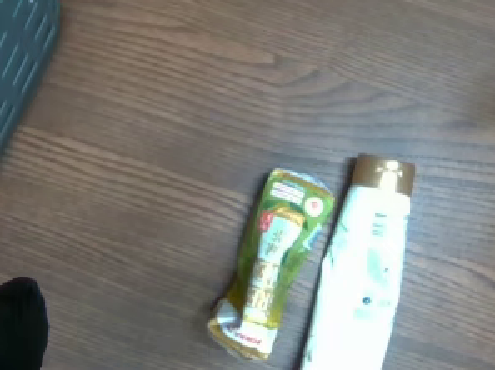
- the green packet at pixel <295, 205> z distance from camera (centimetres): 40
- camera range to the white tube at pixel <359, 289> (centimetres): 41
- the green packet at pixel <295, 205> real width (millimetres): 48
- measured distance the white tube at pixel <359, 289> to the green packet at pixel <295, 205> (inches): 3
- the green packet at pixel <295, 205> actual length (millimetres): 136
